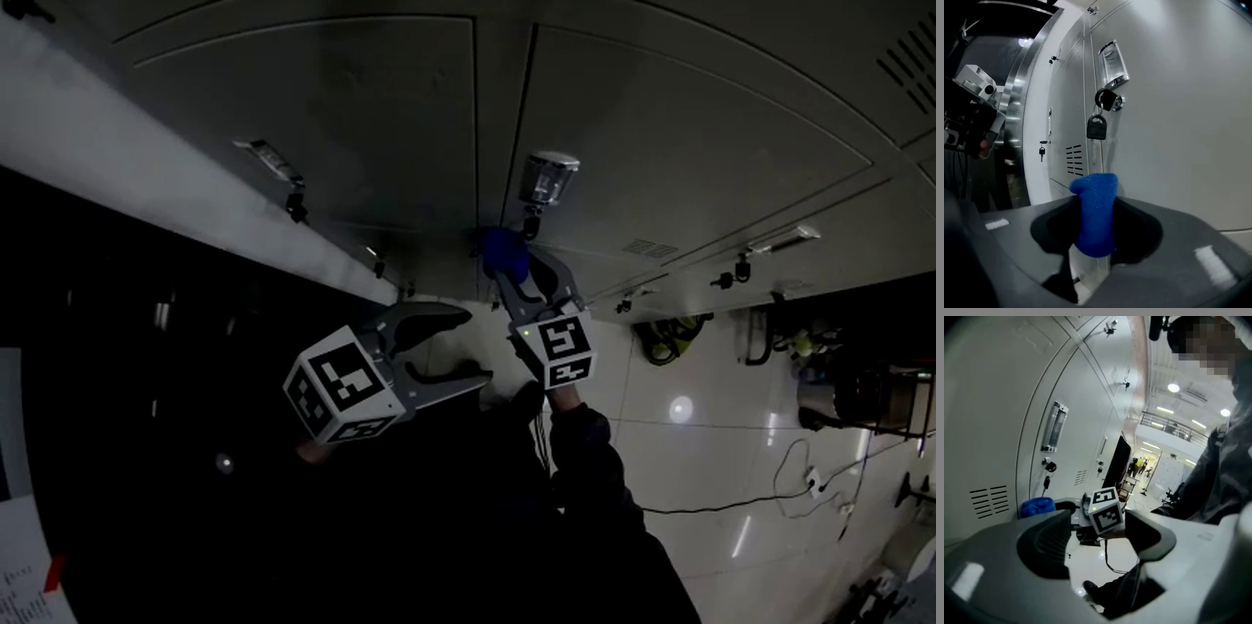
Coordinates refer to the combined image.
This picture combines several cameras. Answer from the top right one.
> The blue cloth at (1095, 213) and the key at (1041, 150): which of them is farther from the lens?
key
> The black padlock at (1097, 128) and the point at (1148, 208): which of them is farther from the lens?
black padlock at (1097, 128)
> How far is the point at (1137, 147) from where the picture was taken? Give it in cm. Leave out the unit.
9.2
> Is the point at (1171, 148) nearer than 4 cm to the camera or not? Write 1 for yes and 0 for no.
0
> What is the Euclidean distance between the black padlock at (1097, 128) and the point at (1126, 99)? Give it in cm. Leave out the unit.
5.2
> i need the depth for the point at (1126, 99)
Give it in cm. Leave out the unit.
9.6
